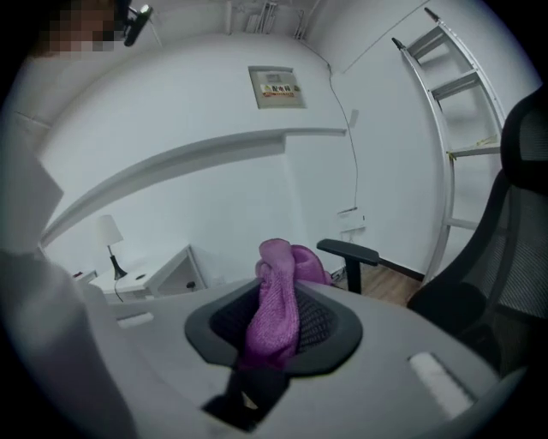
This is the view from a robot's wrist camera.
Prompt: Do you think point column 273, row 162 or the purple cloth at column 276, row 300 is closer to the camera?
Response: purple cloth at column 276, row 300

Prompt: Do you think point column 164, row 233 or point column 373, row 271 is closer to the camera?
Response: point column 164, row 233

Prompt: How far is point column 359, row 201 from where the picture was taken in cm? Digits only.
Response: 115.6

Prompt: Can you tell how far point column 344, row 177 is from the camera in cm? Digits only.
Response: 109.5

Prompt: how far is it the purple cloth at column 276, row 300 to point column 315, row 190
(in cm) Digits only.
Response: 106.1

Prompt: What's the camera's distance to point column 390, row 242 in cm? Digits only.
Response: 92.1

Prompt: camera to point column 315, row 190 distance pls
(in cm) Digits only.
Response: 105.9

